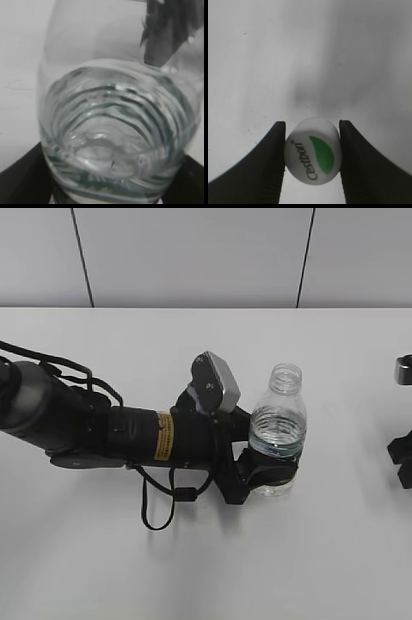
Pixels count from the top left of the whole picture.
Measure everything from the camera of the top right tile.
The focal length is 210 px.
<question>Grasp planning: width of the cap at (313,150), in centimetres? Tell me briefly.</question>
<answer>For the cap at (313,150), the width is 2.9 centimetres.</answer>
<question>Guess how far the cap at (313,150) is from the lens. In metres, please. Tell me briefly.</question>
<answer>Relative to the camera, the cap at (313,150) sits at a depth of 0.099 metres.</answer>
